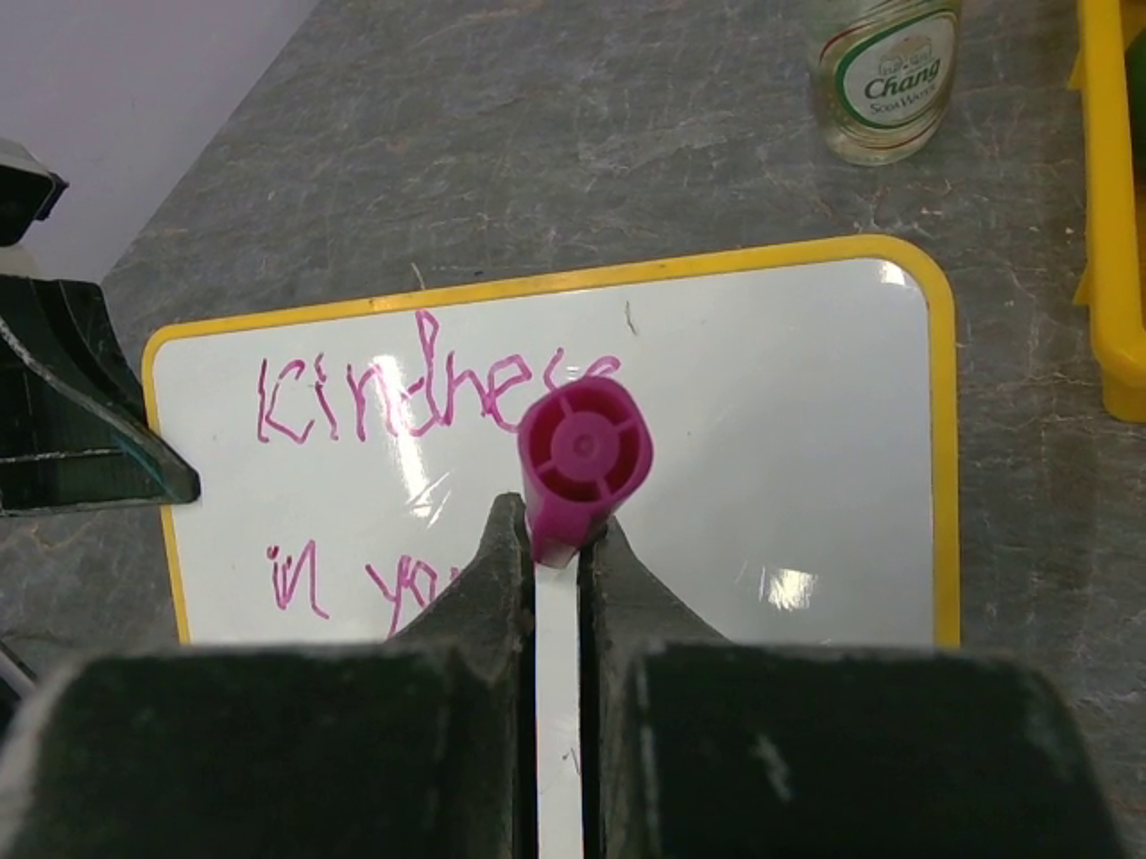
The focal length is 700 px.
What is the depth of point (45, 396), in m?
0.284
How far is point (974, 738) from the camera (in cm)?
3.2
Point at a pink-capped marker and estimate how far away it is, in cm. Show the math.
Position in the image: (582, 437)
Opposite edges: (523, 479), (651, 463)
Apparent span = sqrt((651 - 523)**2 + (479 - 463)**2) = 129 px
Actual span ~ 1.4 cm
Distance from the camera = focal length * actual span / apparent span = 700 * 1.4 / 129 = 7.6 cm
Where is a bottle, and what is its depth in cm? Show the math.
Position in the image: (881, 54)
Opposite edges: (812, 82), (951, 82)
Apparent span = 951 - 812 = 139 px
Actual span ~ 6.3 cm
Distance from the camera = focal length * actual span / apparent span = 700 * 6.3 / 139 = 31.7 cm
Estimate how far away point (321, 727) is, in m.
0.034
